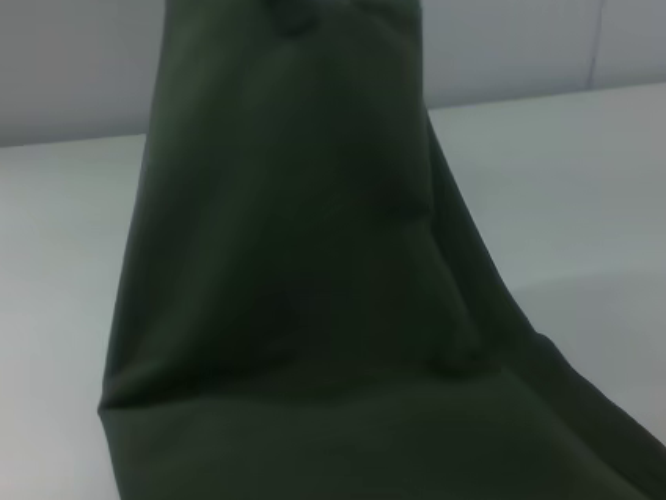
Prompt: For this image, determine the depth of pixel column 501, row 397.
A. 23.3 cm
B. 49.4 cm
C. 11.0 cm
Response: B

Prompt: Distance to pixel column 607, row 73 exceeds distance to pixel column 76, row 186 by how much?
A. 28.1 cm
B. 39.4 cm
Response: A

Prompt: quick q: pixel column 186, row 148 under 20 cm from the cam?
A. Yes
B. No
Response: B

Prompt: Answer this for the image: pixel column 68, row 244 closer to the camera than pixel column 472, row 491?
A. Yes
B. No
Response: B

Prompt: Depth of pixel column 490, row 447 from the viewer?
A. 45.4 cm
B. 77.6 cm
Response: A

